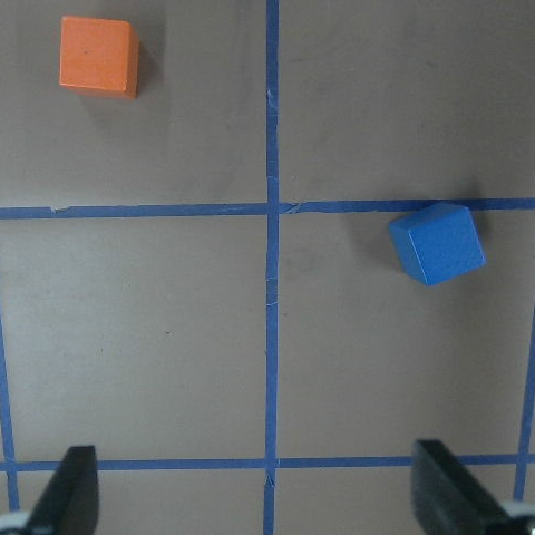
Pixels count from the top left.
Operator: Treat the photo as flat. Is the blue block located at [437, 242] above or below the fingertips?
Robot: The blue block located at [437, 242] appears above the fingertips in the photo.
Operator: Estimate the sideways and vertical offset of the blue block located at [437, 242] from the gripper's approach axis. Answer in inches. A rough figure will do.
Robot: You'd move 6in to the right and 2in up.
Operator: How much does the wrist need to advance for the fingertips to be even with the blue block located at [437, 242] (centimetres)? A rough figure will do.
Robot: 24cm more.
